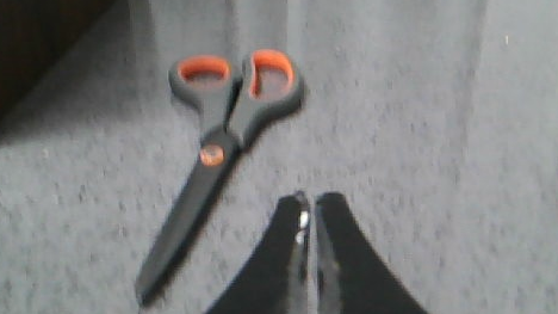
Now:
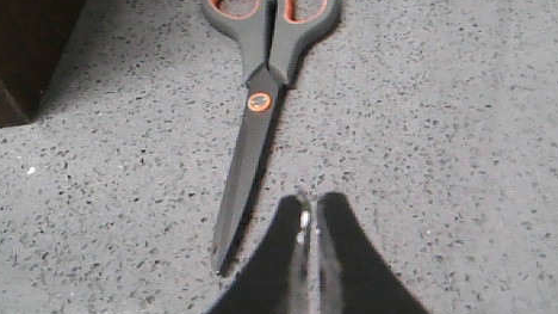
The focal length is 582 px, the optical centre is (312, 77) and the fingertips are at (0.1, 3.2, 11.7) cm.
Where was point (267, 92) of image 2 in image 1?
[221, 149]
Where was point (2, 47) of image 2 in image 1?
out of view
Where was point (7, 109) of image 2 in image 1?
out of view
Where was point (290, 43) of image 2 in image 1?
[251, 114]
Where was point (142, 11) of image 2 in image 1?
[109, 77]
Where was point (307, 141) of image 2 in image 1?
[253, 197]
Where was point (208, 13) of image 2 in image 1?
[174, 83]
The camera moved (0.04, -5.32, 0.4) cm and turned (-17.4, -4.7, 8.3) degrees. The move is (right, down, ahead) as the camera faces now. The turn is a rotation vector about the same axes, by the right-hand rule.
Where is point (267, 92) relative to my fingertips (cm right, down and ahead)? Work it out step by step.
Same point in image 1: (221, 149)
Lens distortion: small
Corrected for the turn = (221, 149) rotated by (17.4, 4.7, -8.3) degrees = (268, -20)
Shift in y = -20 - 92 = -112 px
Pixels from centre = -20 - 77 = -97 px
Depth = (focal length * move down - pixels from centre * move ahead) / shift = (582 * (-5.32) - (-97) * 0.4) / (-112) = (-3096.24 - (-38.8)) / (-112) = -3057.44 / (-112) = 27.3 cm
Right of the camera = (x - centre x) * depth / focal length = (267 - 312) * 27.3 / 582 = -2.1 cm
Down from the camera = (y - centre y) * depth / focal length = (92 - 77) * 27.3 / 582 = 0.7 cm
Offset = (right, down, depth) - fingertips = (-2.1, 0.7, 27.3) - (0.1, 3.2, 11.7) = (-2.2, -2.5, 15.6) cm
Would the fingertips close on that exact spot? no
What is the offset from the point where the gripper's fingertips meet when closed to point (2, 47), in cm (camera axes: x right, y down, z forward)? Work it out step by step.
Same point in image 1: out of view, so can't triangulate
Depth ≈ 27.3 cm
Right of the camera ≈ -14.3 cm
Down from the camera ≈ -1.4 cm
Offset = (right, down, depth) - fingertips = (-14.3, -1.4, 27.3) - (0.1, 3.2, 11.7) = (-14.4, -4.6, 15.6) cm
Would the fingertips close on that exact spot? no
